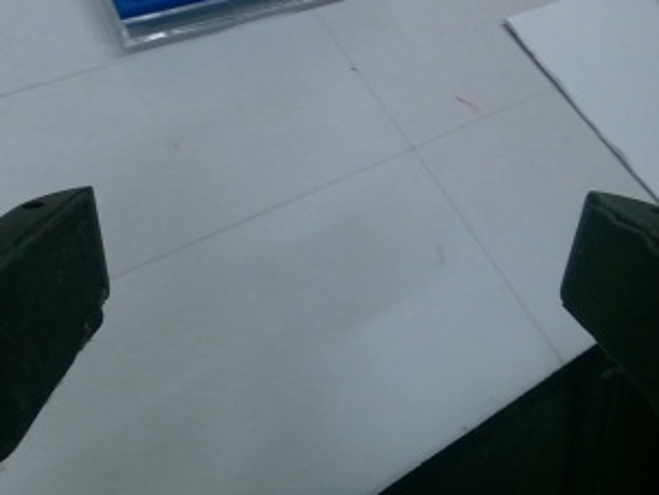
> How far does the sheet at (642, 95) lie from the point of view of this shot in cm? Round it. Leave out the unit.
26
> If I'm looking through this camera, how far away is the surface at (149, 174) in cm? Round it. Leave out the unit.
18
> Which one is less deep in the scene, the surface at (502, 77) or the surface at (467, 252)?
surface at (467, 252)
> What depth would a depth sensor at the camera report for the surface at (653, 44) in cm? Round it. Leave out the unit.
28
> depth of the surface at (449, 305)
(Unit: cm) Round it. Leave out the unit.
19
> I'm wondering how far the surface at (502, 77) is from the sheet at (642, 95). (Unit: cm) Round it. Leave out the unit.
8
